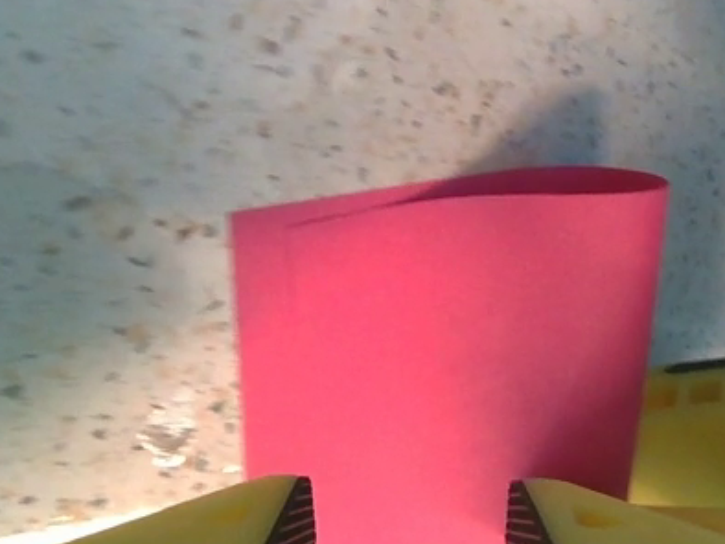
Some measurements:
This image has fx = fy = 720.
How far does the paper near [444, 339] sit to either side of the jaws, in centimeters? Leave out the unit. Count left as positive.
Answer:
-0.6
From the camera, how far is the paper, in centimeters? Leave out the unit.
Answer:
14.1
